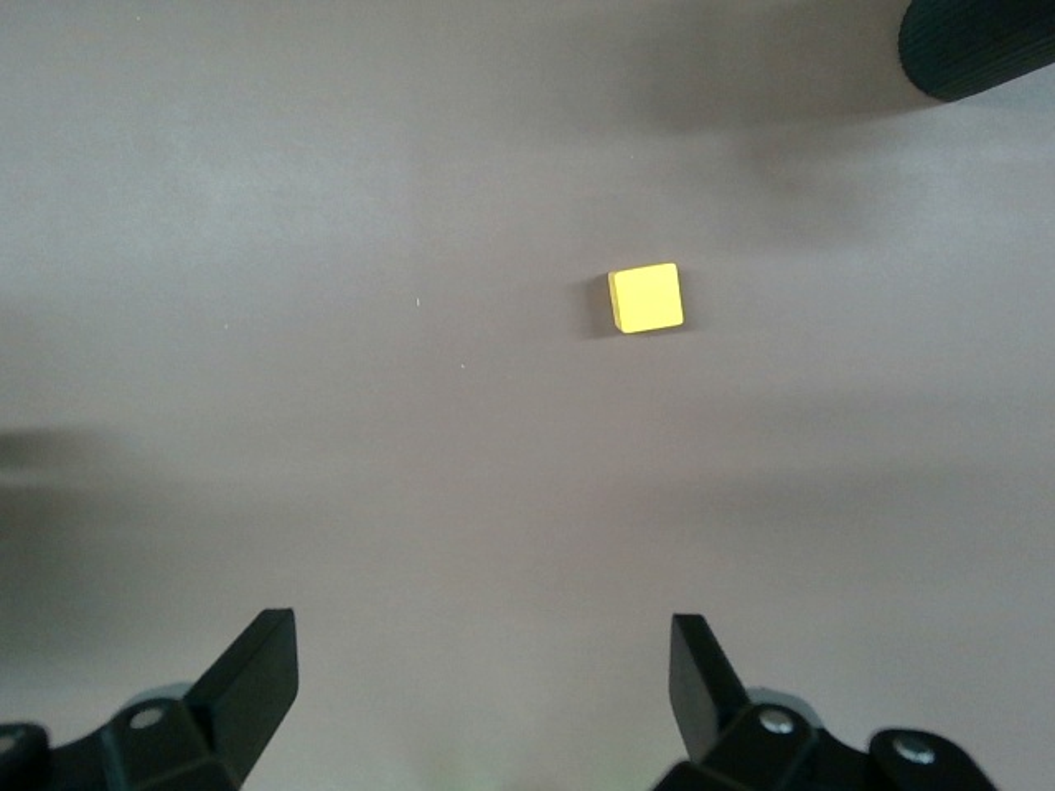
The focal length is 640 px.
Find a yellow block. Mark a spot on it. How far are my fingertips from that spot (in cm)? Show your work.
Where the fingertips would meet: at (489, 630), depth ≈ 16.4 cm
Yellow block: at (647, 292), depth ≈ 50.5 cm
Ahead = object depth − fingertip depth = 50.5 − 16.4 = 34.1 cm
Right of the fingertips ≈ 10.2 cm
Down from the fingertips ≈ -14.3 cm
Straight-line distance = √(ahead² + right² + down²) = √(34.1² + 10.2² + (-14.3)²) = 38.4 cm
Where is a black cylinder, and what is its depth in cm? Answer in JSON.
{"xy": [961, 48], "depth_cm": 45.0}
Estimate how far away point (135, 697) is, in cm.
64.0
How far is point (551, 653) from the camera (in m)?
0.62
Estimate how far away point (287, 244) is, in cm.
55.0
